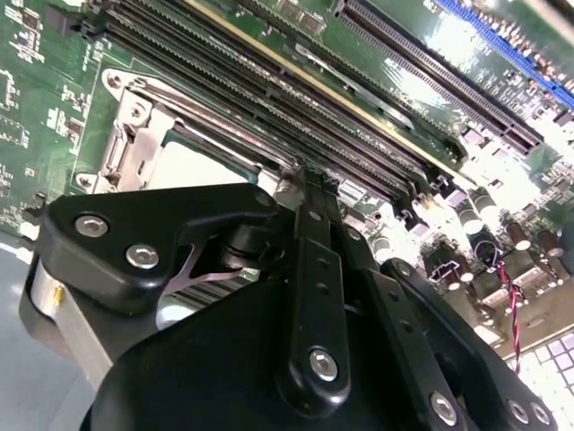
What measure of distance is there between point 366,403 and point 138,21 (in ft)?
0.432

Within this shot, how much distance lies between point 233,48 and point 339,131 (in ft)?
0.162

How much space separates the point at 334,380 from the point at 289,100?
10.2 centimetres

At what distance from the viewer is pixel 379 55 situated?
0.123 meters

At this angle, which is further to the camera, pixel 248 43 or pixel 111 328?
pixel 248 43

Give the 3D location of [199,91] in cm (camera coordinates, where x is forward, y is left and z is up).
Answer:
(13.4, 3.3, 4.6)

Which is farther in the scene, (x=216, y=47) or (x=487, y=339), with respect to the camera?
(x=487, y=339)

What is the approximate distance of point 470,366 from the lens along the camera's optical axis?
0.088 meters

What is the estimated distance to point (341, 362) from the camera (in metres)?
0.065

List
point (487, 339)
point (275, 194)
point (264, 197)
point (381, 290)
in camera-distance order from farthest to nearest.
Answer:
point (487, 339), point (275, 194), point (264, 197), point (381, 290)

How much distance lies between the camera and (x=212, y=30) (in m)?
0.120

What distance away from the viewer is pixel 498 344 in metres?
0.173

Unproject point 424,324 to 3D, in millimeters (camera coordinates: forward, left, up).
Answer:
(101, -40, -32)

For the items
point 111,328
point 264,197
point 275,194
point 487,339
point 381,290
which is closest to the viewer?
point 111,328

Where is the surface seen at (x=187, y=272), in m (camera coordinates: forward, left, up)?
(0.097, 0.027, -0.016)

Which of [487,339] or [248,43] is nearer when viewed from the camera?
[248,43]

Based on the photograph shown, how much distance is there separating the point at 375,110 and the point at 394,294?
0.074 m

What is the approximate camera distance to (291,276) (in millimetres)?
85

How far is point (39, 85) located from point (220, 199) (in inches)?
3.96

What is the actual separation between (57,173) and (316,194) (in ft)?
0.407

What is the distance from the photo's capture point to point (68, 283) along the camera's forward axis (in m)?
0.070

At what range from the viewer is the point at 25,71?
0.138 metres

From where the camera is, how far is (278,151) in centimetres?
14.9
